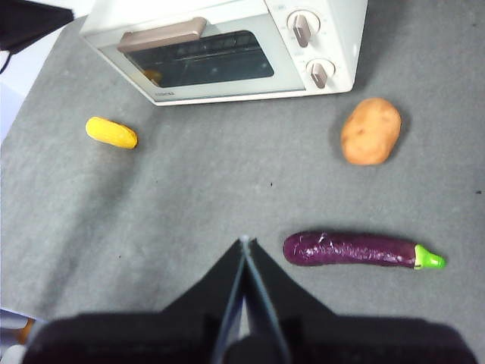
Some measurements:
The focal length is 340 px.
> After releasing the oven seen at x=227, y=45, which way in the camera image should the wrist move to get to the potato seen at x=370, y=131, left or right?
Right.
> Imagine wiping the image blank with a sideways stroke beginning at the right border. Does the potato seen at x=370, y=131 vanish ahead of the centre point?
Yes.
> If this photo were flipped upside down, would the oven seen at x=227, y=45 appear below the potato seen at x=370, y=131?
Yes.
